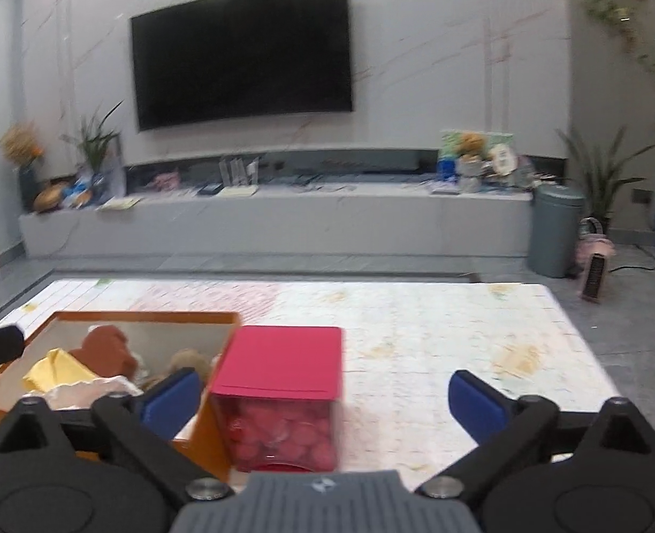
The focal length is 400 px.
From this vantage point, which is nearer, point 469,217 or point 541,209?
point 541,209

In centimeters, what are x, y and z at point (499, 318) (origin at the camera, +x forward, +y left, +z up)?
(63.0, -28.8, -8.6)

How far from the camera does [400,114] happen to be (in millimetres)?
1888

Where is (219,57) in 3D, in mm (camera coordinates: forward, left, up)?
(1776, 538, 1052)

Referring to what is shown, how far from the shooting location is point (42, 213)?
2.108m

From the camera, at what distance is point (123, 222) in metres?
2.046

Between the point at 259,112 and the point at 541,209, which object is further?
the point at 259,112

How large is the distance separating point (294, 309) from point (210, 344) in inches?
9.31

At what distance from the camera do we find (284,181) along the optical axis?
6.800ft

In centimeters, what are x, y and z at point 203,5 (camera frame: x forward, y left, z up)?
(165.6, 62.3, 132.3)

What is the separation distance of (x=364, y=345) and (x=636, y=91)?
7.302 ft

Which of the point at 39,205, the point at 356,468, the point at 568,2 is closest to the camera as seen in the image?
the point at 356,468

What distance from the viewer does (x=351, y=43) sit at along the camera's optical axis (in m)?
1.690

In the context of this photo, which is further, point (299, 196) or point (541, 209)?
point (299, 196)

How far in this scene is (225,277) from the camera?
5.916 feet

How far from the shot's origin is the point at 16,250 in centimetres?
228.6

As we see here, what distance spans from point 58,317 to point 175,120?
175.0cm

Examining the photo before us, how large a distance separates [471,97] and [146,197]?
5.936 ft

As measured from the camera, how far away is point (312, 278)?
5.753ft

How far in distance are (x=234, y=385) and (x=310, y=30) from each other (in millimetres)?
1812

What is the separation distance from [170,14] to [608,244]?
7.677 feet

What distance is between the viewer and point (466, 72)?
1.743 metres

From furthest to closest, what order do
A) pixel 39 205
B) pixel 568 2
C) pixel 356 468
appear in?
1. pixel 39 205
2. pixel 568 2
3. pixel 356 468
